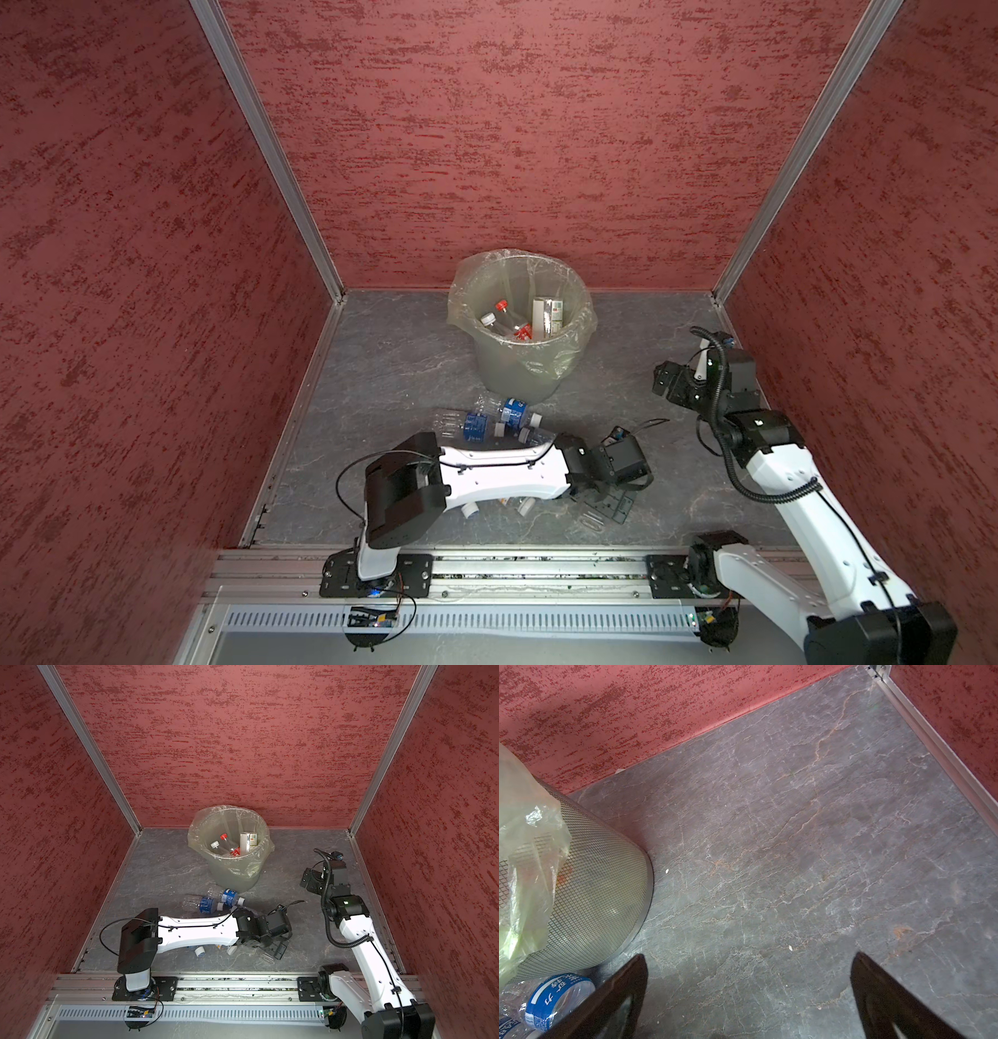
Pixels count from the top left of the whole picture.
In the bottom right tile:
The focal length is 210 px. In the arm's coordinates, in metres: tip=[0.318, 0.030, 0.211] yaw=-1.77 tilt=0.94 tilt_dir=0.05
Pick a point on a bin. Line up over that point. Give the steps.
Bin: pixel (590, 891)
Where the gripper would land: (794, 955)
Offset right in the picture ≈ -0.229 m
Offset up in the picture ≈ 0.069 m
Picture right, in the arm's axes = (cos(yaw), sin(yaw)) = (cos(-1.77), sin(-1.77)) = (-0.198, -0.980)
Picture up, in the arm's axes = (-sin(yaw), cos(yaw)) = (0.980, -0.198)
Move = offset right × picture right + offset up × picture up = -0.229 × (-0.198, -0.980) + 0.069 × (0.980, -0.198) = (0.113, 0.211) m
New position = tip + move = (0.318, 0.030) + (0.113, 0.211) = (0.431, 0.241) m
Distance to move = √(0.113² + 0.211²) = 0.239 m
Lined up already (within 0.02 m)? 0.239 ≥ 0.02, so no
